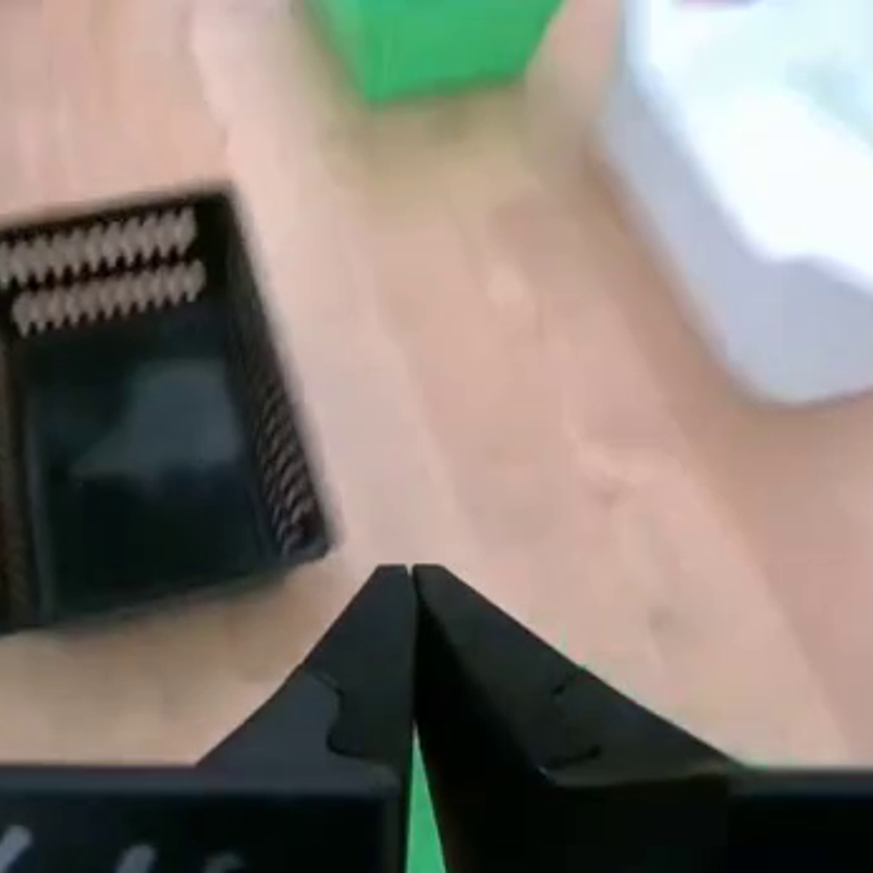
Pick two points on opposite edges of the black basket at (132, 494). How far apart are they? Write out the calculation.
Real size ≈ 14.0 cm
Edges: (69, 216), (143, 599)
Size in the image = √((143 - 69)² + (599 - 216)²) = 390 px
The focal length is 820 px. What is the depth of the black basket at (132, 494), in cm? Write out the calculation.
Depth = focal length · real size / size in the image = 820 · 14.0 / 390 = 29.4 cm
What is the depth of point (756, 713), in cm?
26.2
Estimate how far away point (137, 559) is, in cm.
27.8
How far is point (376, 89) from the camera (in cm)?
38.8
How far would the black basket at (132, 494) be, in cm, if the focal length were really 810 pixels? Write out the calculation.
Depth = focal length · real size / size in the image = 810 · 14.0 / 390 = 29.1 cm
